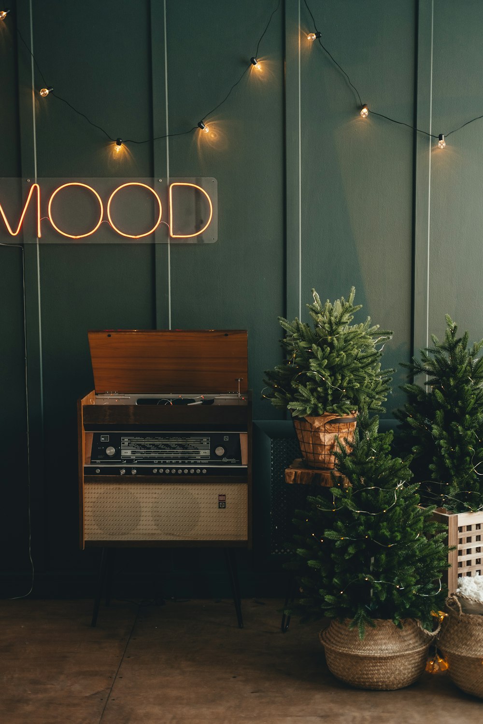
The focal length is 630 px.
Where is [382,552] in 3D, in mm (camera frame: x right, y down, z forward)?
(558, 758, 2514)

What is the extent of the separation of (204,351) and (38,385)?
1.00 m

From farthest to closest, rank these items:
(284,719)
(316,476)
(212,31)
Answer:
1. (212,31)
2. (316,476)
3. (284,719)

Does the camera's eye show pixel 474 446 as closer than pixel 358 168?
Yes

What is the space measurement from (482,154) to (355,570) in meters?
2.38

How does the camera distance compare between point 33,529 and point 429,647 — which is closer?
point 429,647

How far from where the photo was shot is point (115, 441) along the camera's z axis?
3020mm

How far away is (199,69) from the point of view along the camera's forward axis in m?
3.46

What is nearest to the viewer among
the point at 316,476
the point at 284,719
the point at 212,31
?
the point at 284,719

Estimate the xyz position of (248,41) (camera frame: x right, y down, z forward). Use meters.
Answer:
(0.04, -1.75, 3.45)

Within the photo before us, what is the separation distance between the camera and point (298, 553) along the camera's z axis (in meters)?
2.71

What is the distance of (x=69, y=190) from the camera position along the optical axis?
11.4 ft

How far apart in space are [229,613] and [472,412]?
1.64 meters

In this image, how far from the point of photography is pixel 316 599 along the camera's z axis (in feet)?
8.81

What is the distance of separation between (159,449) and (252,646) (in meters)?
1.03

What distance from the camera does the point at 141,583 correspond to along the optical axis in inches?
139

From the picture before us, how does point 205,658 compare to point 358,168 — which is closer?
point 205,658

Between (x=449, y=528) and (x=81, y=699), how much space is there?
170 centimetres

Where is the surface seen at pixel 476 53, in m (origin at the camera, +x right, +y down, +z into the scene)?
(1.29, -1.70, 3.49)

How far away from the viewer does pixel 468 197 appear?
3.54 m

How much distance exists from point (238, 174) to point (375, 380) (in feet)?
4.62

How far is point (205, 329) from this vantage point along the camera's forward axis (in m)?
3.45

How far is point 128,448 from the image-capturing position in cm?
302
